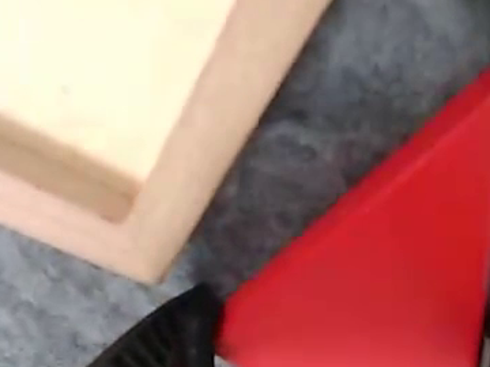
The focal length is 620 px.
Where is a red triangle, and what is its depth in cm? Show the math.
Position in the image: (357, 324)
Opposite edges: (282, 252), (488, 284)
Span in pixels = √((488 − 282)² + (284 − 252)²) = 208 px
True span ≈ 3.3 cm
Distance from the camera = focal length × true span ÷ span in pixels = 620 × 3.3 ÷ 208 = 9.8 cm
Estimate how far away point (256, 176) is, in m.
0.101
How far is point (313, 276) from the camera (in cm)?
10.1
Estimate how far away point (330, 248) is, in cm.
9.7
